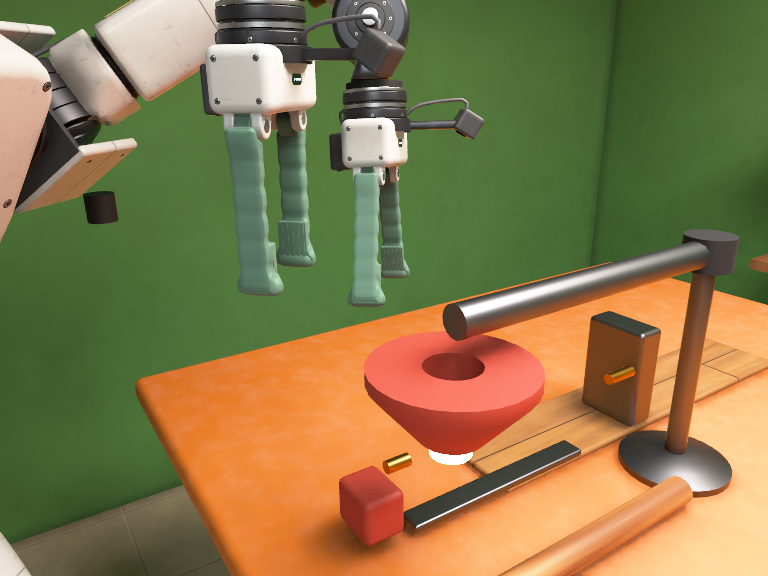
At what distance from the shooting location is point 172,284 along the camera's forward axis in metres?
1.808

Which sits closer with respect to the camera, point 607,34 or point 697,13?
point 697,13

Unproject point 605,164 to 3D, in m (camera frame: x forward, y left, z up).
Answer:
(2.677, -0.971, 0.541)

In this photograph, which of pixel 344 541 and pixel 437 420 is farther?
pixel 344 541

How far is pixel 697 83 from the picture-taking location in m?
2.273

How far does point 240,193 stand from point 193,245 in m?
1.456

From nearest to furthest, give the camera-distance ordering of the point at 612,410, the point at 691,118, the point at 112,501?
the point at 612,410
the point at 112,501
the point at 691,118

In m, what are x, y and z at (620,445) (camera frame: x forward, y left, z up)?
(0.915, -0.354, -0.236)

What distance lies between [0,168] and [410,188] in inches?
63.46

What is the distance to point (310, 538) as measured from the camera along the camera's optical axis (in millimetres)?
751

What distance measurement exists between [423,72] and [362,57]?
5.831 ft

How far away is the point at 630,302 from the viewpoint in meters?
1.523

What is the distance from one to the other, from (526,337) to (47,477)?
142.1 centimetres

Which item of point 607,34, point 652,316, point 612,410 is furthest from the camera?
point 607,34

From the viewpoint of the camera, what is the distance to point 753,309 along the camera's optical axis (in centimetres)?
146.9

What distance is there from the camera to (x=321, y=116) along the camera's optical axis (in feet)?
6.302

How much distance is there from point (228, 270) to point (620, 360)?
1.281m

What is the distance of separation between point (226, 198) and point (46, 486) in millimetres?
984

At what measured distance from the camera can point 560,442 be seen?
0.913 meters

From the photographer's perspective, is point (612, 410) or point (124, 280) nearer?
point (612, 410)

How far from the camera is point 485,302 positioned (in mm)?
570

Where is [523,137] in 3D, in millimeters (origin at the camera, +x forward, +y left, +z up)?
(2408, -550, 593)

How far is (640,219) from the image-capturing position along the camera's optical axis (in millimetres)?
2581
